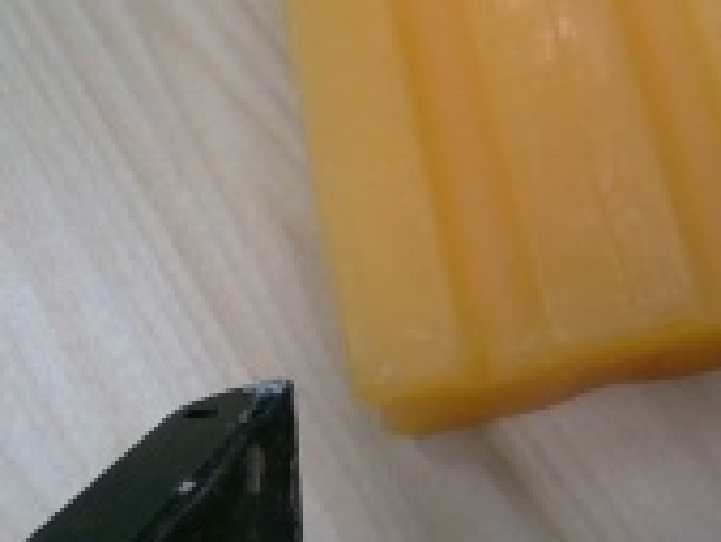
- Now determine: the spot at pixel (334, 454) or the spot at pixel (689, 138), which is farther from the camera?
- The spot at pixel (334, 454)
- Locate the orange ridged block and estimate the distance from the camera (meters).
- (565, 117), 0.13 meters
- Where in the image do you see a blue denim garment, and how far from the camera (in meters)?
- There isn't a blue denim garment in this view.
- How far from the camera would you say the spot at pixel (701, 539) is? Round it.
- About 0.13 meters
